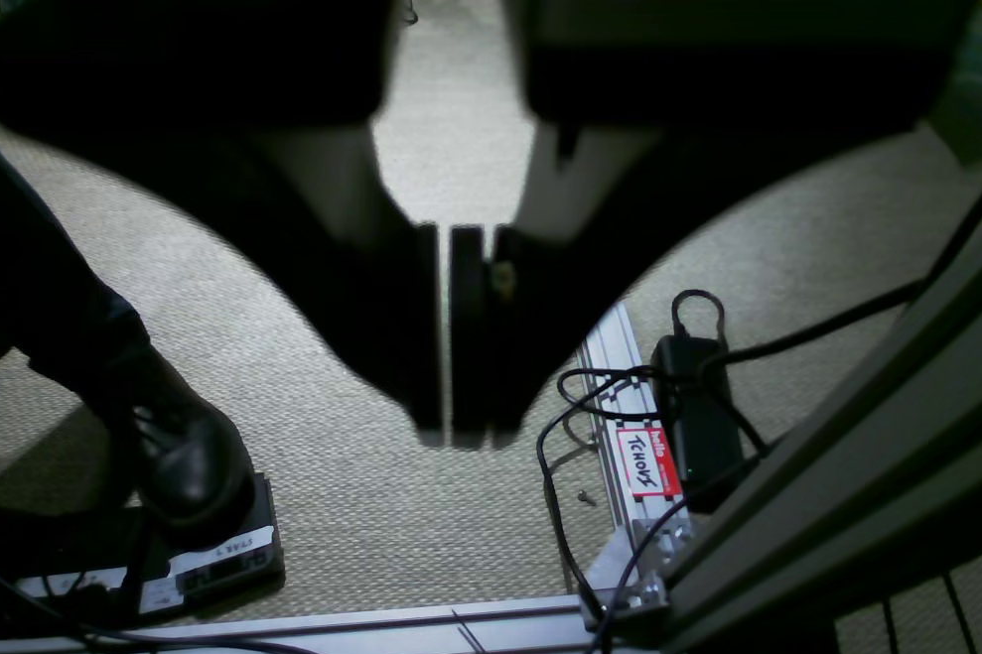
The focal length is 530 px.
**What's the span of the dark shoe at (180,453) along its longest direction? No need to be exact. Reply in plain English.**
About 22 cm, I think.

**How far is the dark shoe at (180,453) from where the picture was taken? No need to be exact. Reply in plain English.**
Around 54 cm.

